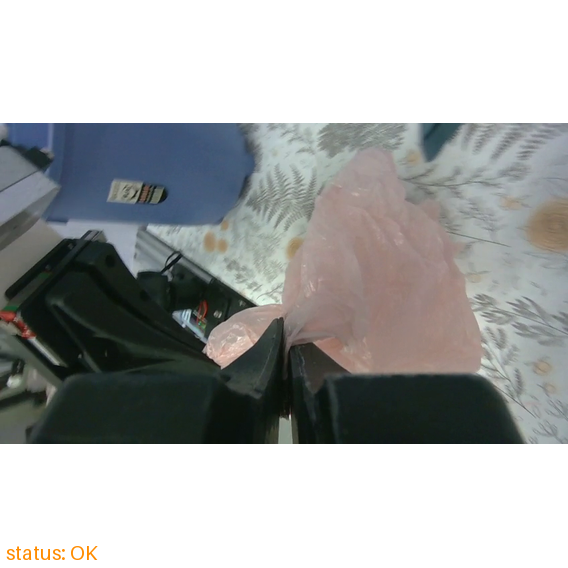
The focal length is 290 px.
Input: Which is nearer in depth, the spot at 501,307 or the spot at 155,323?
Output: spot at 155,323
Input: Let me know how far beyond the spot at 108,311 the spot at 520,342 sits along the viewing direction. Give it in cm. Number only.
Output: 10.9
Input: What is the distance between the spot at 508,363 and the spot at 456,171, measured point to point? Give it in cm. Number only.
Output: 20.1
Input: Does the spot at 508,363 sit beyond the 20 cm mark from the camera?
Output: Yes.
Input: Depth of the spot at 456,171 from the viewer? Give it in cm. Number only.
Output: 29.9
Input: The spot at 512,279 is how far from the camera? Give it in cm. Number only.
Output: 27.5
